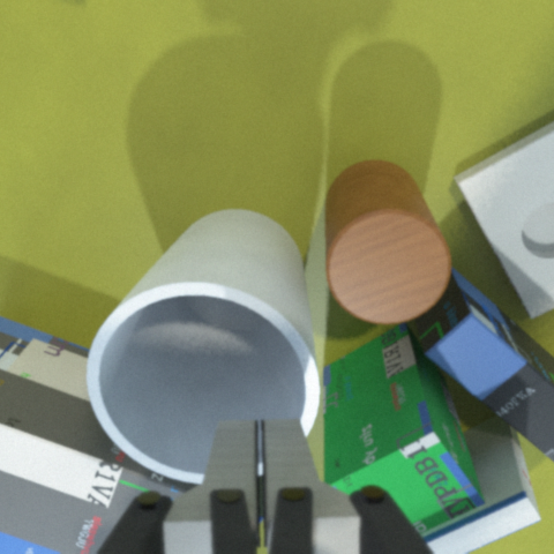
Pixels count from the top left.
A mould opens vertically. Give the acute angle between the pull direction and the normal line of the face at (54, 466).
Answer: around 0°
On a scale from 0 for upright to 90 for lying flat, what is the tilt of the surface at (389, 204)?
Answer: around 1°
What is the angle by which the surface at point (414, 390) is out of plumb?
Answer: around 0°
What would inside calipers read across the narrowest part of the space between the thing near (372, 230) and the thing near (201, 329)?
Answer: around 1.0 centimetres
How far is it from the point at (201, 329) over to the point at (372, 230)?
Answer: around 10.1 centimetres
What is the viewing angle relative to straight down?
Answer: around 23°
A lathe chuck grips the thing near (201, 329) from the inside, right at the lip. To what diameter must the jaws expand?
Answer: around 5.9 centimetres
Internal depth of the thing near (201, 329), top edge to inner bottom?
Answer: around 8.3 centimetres
